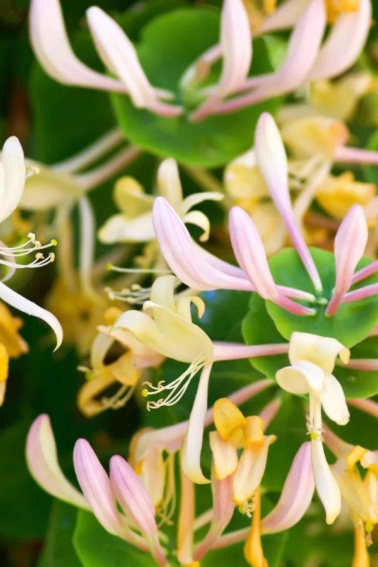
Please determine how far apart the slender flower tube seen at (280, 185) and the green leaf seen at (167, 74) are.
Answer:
72 mm.
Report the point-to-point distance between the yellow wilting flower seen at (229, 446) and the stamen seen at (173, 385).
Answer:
23 mm.
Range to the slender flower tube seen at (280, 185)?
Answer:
223 mm.
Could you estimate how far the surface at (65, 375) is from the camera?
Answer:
328 mm.
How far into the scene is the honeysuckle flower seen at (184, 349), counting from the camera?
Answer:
202 mm.
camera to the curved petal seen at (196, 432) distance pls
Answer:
197 mm.
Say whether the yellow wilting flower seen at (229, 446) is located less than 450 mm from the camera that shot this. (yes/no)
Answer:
Yes.
